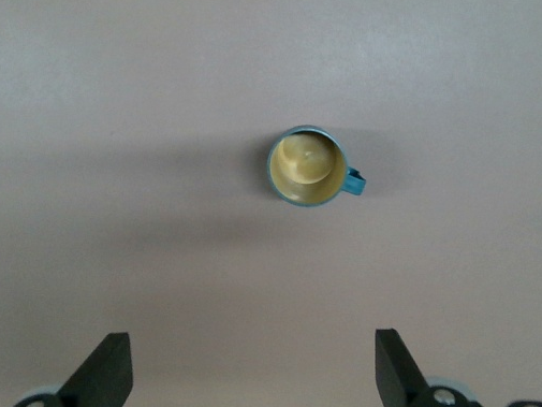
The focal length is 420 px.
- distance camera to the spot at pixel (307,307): 56.9 cm.
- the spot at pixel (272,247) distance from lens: 55.1 cm.
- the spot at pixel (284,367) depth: 59.5 cm.
